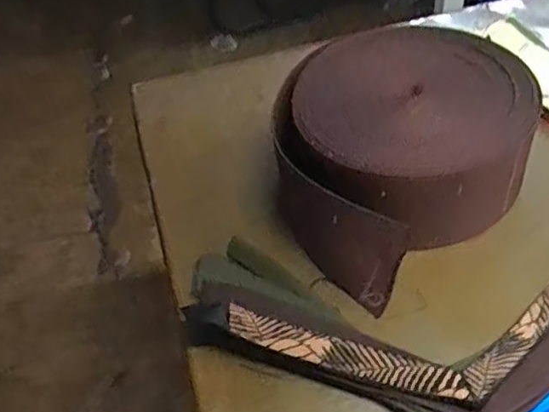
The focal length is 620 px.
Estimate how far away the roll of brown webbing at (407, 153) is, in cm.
50.3
